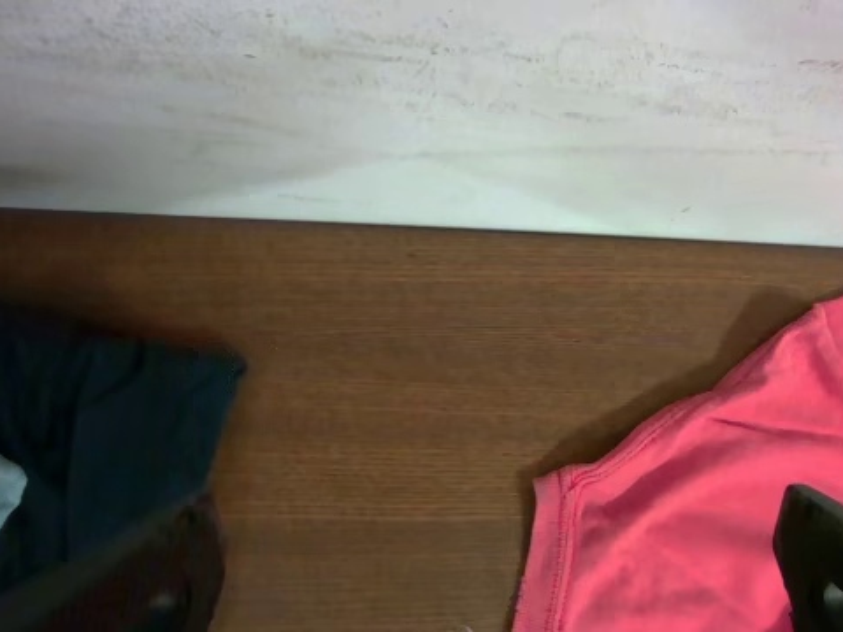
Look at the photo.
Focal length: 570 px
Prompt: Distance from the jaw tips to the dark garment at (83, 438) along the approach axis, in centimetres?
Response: 9.9 centimetres

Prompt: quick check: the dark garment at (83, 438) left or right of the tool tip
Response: left

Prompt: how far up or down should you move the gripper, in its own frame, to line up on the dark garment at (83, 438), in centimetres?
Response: down 6.2 centimetres

